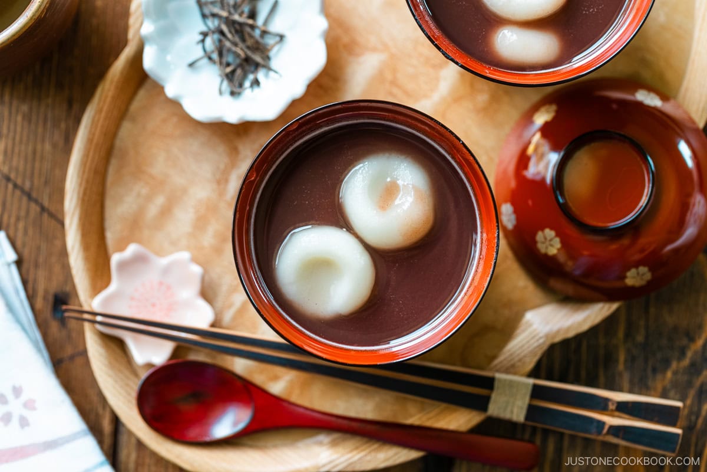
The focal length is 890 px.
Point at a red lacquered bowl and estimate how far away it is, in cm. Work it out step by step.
Position in the image: (436, 319)
Opposite edges: (273, 137), (462, 323)
Apparent size = sqrt((462 - 273)^2 + (323 - 137)^2) = 265 px
True size: about 10.1 cm
Depth = focal length * true size / apparent size = 890 * 10.1 / 265 = 33.9 cm
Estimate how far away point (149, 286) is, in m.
0.394
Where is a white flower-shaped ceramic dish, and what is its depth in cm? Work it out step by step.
Position in the image: (153, 298)
Opposite edges: (146, 363), (156, 256)
Apparent size = sqrt((156 - 146)^2 + (363 - 256)^2) = 107 px
True size: about 4.7 cm
Depth = focal length * true size / apparent size = 890 * 4.7 / 107 = 39.1 cm
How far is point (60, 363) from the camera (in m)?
0.417
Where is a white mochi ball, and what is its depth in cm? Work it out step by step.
Position in the image: (324, 271)
Opposite edges: (278, 251), (370, 292)
Apparent size = sqrt((370 - 278)^2 + (292 - 251)^2) = 101 px
True size: about 3.9 cm
Depth = focal length * true size / apparent size = 890 * 3.9 / 101 = 34.4 cm
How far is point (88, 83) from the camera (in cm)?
41.3
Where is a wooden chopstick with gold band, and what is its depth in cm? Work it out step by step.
Position in the image: (465, 379)
Opposite edges: (66, 306), (677, 412)
Apparent size = sqrt((677 - 66)^2 + (412 - 306)^2) = 620 px
True size: about 26.6 cm
Depth = focal length * true size / apparent size = 890 * 26.6 / 620 = 38.2 cm
